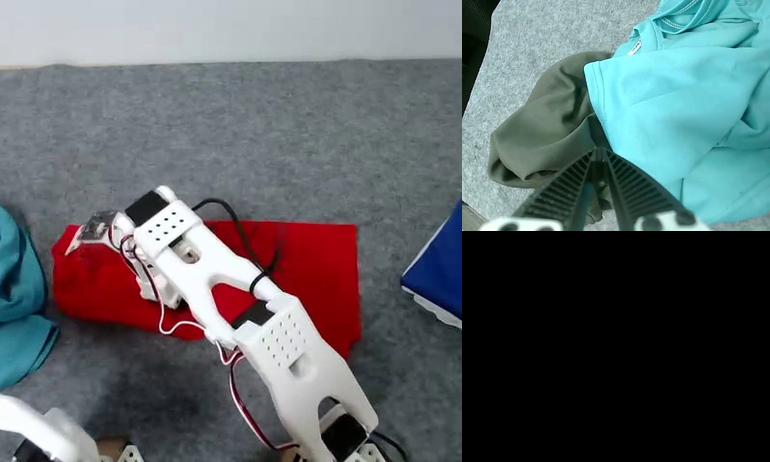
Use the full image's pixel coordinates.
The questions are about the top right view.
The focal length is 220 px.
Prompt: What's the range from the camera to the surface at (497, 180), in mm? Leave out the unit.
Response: 190

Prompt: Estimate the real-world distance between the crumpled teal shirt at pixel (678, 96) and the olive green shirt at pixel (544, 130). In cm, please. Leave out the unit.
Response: 12.7

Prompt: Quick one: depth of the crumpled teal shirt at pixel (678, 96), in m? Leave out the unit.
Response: 0.185

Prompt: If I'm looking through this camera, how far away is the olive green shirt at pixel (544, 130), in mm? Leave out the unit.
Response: 206

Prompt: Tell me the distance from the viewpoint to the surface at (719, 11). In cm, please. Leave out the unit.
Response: 19.7

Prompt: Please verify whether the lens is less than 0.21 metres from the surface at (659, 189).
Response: Yes.

